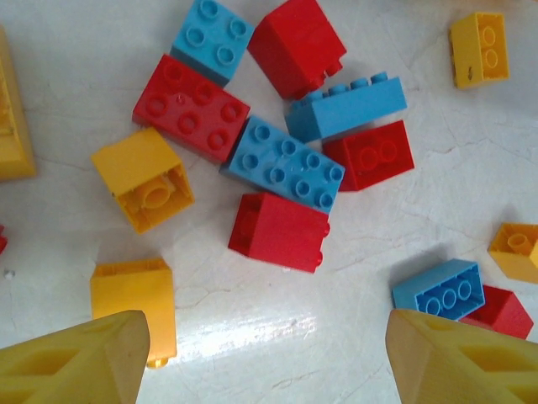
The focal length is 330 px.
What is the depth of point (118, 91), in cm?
16.0
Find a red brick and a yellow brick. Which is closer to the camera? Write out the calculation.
Red brick: at (279, 231), depth ≈ 16.0 cm
Yellow brick: at (134, 294), depth ≈ 13.4 cm
Depths: 13.4 < 16.0
Answer: yellow brick
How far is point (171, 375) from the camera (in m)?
0.17
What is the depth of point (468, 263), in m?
0.23
